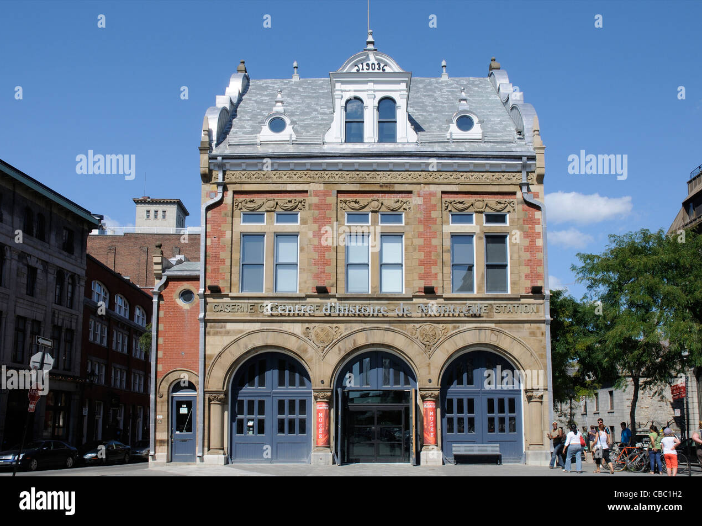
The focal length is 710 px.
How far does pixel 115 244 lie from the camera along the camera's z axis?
236 feet

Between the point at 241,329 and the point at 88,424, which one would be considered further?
the point at 88,424

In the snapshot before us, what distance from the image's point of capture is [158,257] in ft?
87.4

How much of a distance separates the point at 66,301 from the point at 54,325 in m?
2.21

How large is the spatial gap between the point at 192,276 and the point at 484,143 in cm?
1210

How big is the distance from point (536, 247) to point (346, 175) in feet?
24.4

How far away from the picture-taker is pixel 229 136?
2776cm

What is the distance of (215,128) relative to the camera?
27170mm

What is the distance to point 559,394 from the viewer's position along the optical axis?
106 feet

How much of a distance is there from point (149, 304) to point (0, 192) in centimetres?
2565

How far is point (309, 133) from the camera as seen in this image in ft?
91.0

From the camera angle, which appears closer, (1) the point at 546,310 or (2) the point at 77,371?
(1) the point at 546,310

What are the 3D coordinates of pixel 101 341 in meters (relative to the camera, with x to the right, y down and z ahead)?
(-17.96, 5.69, 51.27)

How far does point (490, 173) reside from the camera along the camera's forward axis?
26.4m

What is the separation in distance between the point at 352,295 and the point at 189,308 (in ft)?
20.0

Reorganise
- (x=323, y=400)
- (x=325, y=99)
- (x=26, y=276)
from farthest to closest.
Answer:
(x=26, y=276)
(x=325, y=99)
(x=323, y=400)

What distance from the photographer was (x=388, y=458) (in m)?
25.2

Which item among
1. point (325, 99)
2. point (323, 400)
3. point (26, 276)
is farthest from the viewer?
point (26, 276)

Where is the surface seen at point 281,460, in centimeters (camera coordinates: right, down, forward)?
(-243, 697, 2506)

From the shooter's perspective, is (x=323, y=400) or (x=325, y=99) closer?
(x=323, y=400)

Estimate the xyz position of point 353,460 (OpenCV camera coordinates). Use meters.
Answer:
(0.10, 7.01, 25.22)

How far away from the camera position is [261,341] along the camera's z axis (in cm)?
2528

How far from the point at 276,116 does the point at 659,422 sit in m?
34.6
